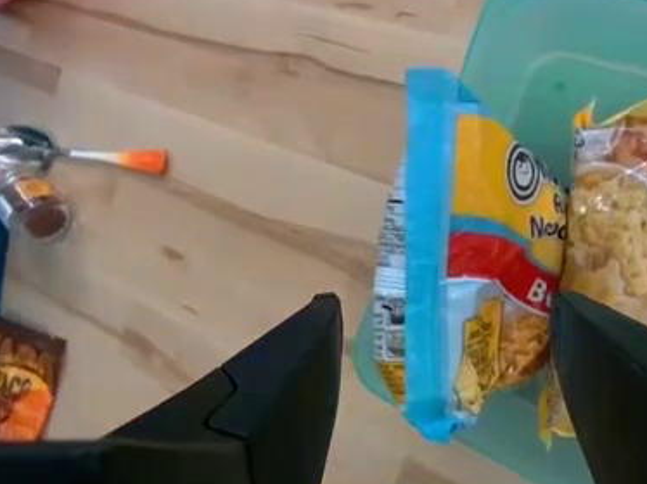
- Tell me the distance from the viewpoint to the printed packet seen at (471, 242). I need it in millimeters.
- That's 182 mm.
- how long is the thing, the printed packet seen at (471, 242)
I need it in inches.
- My estimate is 4.0 in.
